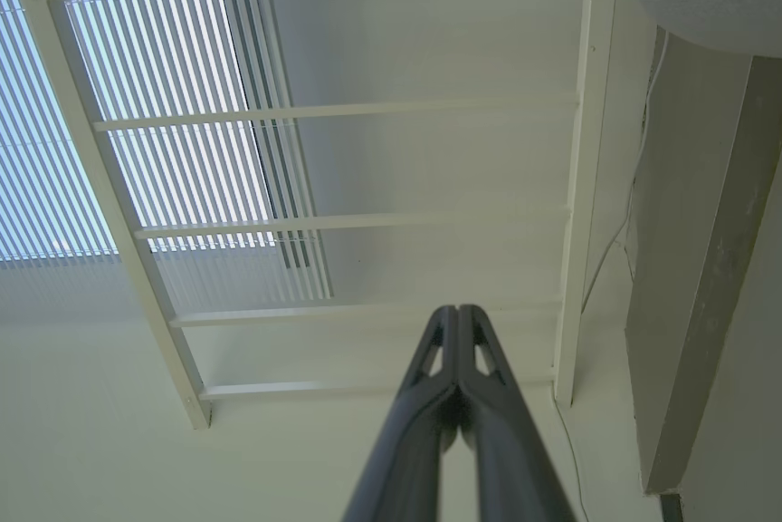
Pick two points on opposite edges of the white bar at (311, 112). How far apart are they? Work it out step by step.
Actual span ≈ 80.0 cm
Endpoints: (93, 124), (577, 98)
Apparent span = √((577 − 93)² + (124 − 98)²) = 485 px
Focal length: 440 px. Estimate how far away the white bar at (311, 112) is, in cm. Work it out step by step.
Depth = focal length × actual span ÷ apparent span = 440 × 80.0 ÷ 485 = 72.6 cm
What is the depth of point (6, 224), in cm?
106.3
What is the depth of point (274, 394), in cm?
100.8
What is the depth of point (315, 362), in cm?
104.1
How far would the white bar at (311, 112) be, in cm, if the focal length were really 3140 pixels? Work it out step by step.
Depth = focal length × actual span ÷ apparent span = 3140 × 80.0 ÷ 485 = 517.9 cm
